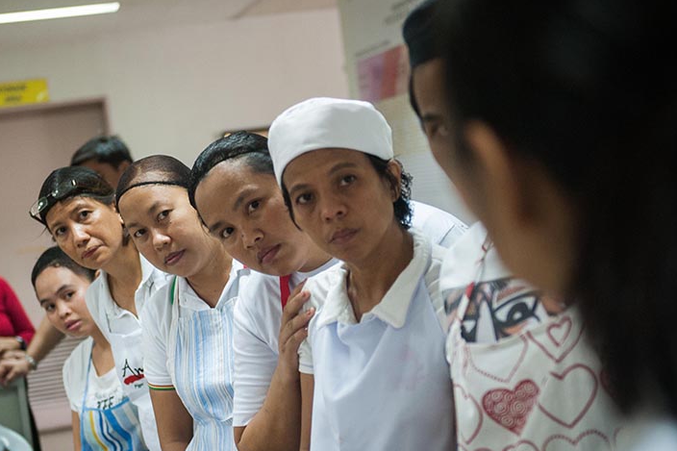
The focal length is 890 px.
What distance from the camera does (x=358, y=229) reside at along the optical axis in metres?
1.24

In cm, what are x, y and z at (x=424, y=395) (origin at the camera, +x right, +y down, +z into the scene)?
(12, 23, 121)

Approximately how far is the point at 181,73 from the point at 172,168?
4342 millimetres

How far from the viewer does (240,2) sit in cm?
571

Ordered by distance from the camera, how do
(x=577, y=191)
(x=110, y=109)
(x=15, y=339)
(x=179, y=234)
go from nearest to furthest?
1. (x=577, y=191)
2. (x=179, y=234)
3. (x=15, y=339)
4. (x=110, y=109)

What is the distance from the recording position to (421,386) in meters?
1.21

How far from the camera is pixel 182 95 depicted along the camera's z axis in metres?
6.15

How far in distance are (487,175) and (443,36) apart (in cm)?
11

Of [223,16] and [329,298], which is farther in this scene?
[223,16]

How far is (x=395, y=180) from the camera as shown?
132cm

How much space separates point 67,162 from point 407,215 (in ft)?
4.95

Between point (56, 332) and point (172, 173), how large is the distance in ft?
5.26

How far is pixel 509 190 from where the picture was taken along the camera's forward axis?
0.57 metres

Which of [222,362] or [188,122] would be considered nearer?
[222,362]

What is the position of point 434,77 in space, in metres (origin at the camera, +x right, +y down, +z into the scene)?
(0.11, -0.17, 1.03)

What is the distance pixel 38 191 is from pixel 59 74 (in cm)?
414

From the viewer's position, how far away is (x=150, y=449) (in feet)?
7.32

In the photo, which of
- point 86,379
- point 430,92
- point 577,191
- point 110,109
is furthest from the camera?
point 110,109

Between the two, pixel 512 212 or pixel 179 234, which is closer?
pixel 512 212

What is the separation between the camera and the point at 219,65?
6.23 m

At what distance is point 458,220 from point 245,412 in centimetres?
51

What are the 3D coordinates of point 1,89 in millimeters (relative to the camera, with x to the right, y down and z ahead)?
(-2223, -898, 5782)

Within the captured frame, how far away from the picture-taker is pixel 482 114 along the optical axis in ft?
1.90
